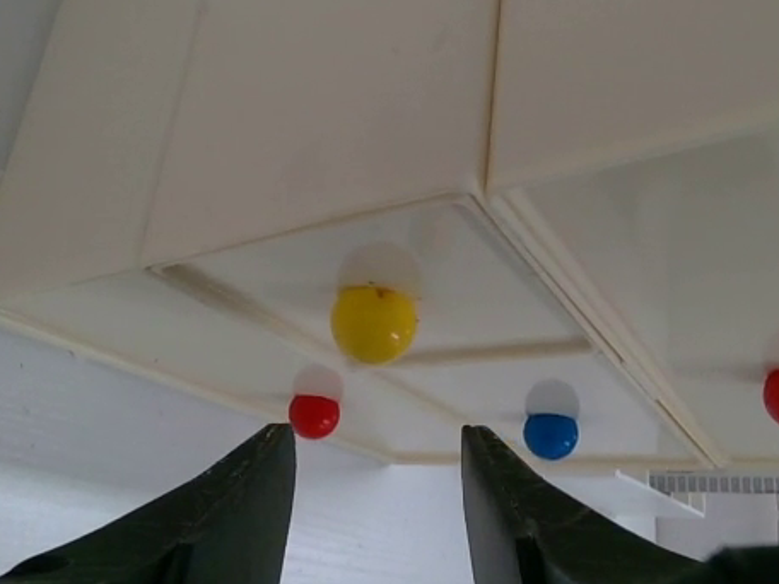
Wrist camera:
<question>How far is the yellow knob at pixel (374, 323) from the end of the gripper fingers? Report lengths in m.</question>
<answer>0.026</answer>
